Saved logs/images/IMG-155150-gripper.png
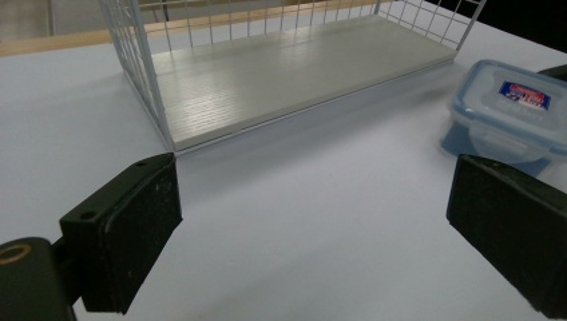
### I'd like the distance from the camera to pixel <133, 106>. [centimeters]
27.8 cm.

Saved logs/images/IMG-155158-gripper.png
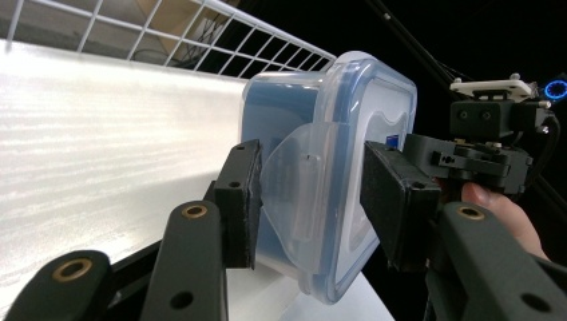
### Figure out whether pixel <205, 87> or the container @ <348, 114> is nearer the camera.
The container @ <348, 114>.

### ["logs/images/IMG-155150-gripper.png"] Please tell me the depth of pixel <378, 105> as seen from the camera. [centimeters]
31.2 cm.

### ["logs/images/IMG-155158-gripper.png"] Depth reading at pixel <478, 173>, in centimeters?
18.9 cm.

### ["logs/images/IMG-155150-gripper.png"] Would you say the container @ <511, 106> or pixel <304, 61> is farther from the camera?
Pixel <304, 61>.

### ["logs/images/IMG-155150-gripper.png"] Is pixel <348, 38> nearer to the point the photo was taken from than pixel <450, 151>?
No.

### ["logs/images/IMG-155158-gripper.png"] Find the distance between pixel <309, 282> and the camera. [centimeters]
11.4 cm.

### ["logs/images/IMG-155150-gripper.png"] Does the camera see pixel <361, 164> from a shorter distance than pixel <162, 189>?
No.

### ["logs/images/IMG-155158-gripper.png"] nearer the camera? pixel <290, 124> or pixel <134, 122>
Pixel <290, 124>.

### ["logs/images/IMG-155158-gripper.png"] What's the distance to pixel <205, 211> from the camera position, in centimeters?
7.0 cm.

